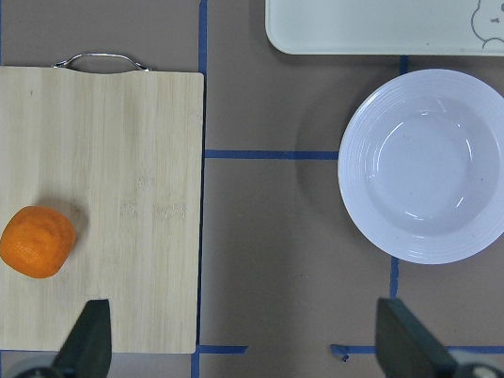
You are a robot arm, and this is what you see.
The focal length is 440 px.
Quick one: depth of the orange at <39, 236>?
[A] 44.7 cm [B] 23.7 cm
A
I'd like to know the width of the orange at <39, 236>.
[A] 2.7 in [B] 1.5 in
A
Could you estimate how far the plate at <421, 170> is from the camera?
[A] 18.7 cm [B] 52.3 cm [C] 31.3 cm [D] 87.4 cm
B
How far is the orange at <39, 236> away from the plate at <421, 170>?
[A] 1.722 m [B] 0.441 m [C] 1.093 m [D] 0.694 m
B
